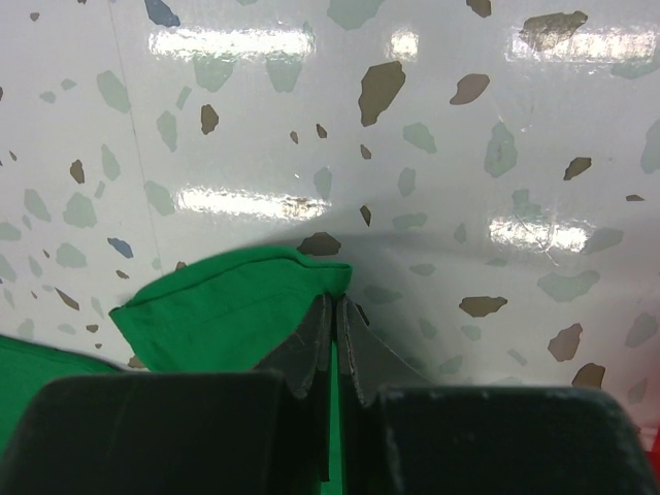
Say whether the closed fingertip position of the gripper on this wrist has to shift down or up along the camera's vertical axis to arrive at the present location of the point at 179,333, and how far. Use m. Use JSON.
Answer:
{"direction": "down", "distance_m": 0.026}

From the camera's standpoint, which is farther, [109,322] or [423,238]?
[109,322]

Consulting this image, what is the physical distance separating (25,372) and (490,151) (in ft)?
1.08

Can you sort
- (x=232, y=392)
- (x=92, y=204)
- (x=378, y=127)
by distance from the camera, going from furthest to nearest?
(x=92, y=204) > (x=378, y=127) > (x=232, y=392)

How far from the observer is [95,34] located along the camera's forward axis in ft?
0.55

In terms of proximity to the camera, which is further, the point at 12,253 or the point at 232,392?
the point at 12,253

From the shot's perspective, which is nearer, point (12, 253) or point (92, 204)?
point (92, 204)

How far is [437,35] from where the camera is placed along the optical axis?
0.452 feet

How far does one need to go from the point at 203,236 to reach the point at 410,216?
10.1cm

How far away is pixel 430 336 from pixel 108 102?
0.18 meters

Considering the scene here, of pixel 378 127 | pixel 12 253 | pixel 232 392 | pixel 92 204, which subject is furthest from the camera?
pixel 12 253

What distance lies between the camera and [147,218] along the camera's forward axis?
20.2 centimetres

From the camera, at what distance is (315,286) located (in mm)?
180

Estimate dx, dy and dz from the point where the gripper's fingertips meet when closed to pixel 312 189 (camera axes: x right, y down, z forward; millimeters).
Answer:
(-9, -46, 24)

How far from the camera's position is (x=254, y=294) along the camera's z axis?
0.20m

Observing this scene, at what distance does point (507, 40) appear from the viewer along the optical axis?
5.26 inches

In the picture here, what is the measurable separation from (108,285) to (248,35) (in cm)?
15.9

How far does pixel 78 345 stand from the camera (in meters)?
0.26

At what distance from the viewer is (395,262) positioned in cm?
17.9

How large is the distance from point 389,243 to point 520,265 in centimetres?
5.5

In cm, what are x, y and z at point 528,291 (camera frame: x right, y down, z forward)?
(8.0, 1.6, 17.0)

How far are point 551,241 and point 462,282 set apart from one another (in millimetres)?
38

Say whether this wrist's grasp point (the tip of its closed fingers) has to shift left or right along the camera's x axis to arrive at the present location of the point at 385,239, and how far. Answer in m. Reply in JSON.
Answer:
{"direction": "right", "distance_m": 0.022}

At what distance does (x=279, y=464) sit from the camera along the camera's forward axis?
42 mm

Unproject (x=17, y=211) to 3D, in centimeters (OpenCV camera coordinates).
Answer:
(-17.9, -2.3, 22.3)

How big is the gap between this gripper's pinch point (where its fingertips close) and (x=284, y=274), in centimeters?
4.7

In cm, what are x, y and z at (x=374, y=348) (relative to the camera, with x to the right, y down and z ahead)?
(0.8, 2.1, 9.3)
